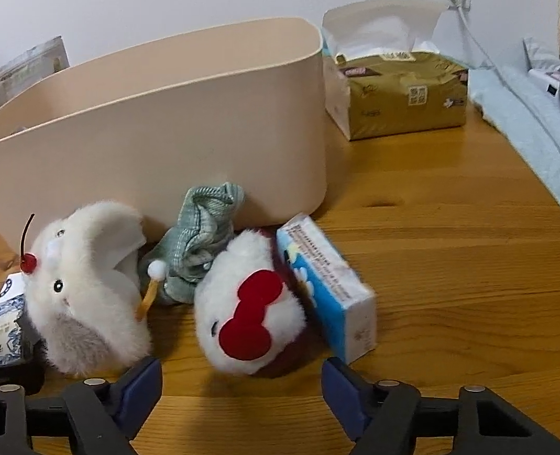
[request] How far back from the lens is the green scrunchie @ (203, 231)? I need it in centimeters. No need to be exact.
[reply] Roughly 19 cm
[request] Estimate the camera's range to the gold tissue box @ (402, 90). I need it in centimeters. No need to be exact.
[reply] Roughly 34 cm
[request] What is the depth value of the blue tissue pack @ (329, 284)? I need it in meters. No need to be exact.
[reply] Roughly 0.17 m
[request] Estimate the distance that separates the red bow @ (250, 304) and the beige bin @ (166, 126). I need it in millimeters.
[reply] Roughly 113 mm
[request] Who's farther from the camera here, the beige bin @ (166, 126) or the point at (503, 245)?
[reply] The point at (503, 245)
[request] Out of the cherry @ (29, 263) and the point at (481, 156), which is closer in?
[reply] The cherry @ (29, 263)
